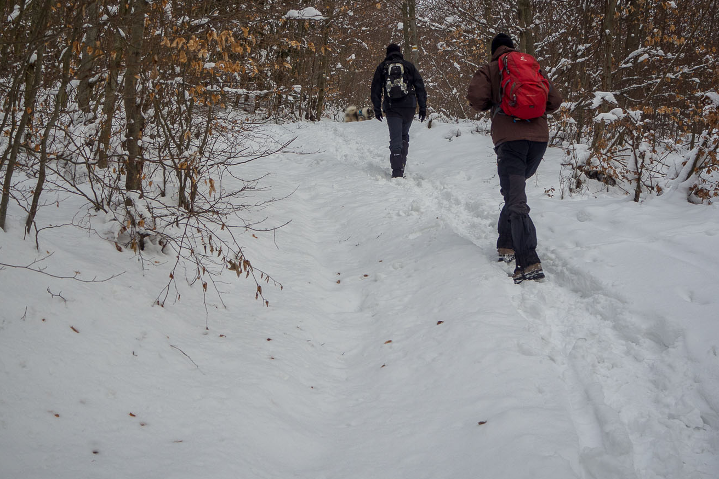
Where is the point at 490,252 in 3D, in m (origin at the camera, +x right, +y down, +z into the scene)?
(1.32, 0.13, 5.39)

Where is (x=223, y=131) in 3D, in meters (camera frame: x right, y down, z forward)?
(-1.50, -1.20, 5.86)

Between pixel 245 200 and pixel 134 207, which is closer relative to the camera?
pixel 134 207

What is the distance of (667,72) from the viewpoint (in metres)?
9.24

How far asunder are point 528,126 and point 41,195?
475 cm

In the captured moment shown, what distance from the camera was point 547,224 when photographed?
589cm

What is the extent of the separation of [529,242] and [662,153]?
6686 mm

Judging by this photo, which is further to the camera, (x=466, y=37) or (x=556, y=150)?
(x=466, y=37)

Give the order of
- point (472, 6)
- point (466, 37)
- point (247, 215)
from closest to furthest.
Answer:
point (247, 215) → point (466, 37) → point (472, 6)

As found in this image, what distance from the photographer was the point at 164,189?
5275mm

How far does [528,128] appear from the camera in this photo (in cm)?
468

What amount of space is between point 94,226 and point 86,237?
0.82ft

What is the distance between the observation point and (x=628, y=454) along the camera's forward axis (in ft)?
8.52

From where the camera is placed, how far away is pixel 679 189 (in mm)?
6008

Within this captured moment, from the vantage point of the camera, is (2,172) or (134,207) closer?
(134,207)

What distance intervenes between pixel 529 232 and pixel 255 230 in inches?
125

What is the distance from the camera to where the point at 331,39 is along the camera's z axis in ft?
59.0

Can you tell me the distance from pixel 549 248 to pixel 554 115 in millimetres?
5297

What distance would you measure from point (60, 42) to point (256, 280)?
2552mm

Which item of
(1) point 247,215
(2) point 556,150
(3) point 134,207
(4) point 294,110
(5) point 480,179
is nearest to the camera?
(3) point 134,207

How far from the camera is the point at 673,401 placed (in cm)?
292

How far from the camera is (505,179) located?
4.84 meters

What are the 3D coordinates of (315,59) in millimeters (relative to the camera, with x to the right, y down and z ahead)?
(-1529, -6338, 18595)
